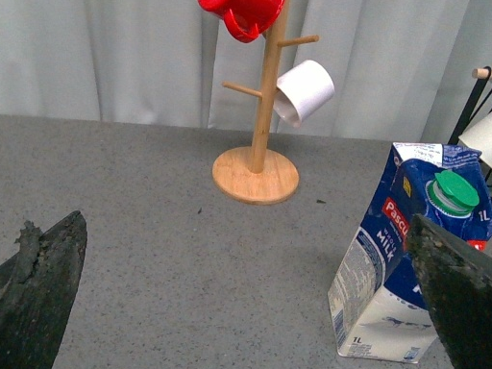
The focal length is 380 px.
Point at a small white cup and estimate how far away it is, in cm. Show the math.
Location: (306, 87)
Endpoints: (276, 113), (325, 69)
Apparent size = √((325 - 276)² + (113 - 69)²) = 66 px
Real size ≈ 9.5 cm
Distance from the camera = focal length · real size / apparent size = 380 · 9.5 / 66 = 54.7 cm
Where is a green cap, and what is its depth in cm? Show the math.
Location: (453, 193)
Endpoints: (435, 177), (470, 211)
Apparent size = √((470 - 435)² + (211 - 177)²) = 49 px
Real size ≈ 3.2 cm
Distance from the camera = focal length · real size / apparent size = 380 · 3.2 / 49 = 24.8 cm
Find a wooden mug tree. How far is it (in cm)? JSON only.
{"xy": [254, 174], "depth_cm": 57.6}
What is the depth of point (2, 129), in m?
0.662
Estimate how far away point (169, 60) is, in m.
0.635
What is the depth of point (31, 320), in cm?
7.5
